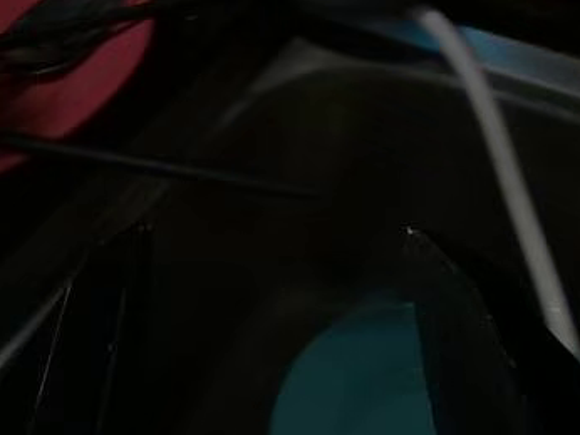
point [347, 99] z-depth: 332 mm
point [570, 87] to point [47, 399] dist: 308 mm
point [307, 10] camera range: 342 mm
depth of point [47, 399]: 73 mm
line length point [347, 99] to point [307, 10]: 53 mm
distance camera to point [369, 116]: 328 mm
